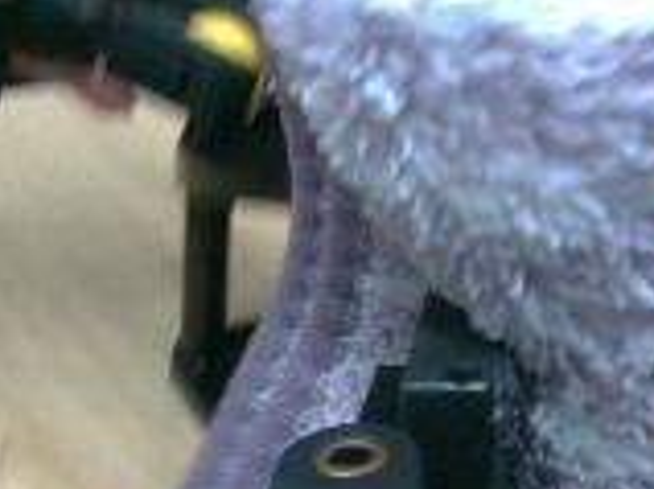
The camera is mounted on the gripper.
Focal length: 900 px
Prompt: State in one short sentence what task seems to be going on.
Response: A gripper seems to be handling a fluffy piece of fabric.

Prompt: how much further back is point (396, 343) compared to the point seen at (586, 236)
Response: Around 50 millimeters.

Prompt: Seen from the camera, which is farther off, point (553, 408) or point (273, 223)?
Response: Point (273, 223).

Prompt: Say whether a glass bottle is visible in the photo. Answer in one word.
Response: No

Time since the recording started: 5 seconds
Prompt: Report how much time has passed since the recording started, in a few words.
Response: 5 seconds

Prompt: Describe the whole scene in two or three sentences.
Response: A fluffy, pale lilac fabric with a stitched purple edge fills much of the view, close to the camera. Black mechanical parts, one with a brass-colored ring, are around it, and a yellow rounded piece shows near the top. The background is a blurry, light tan surface.

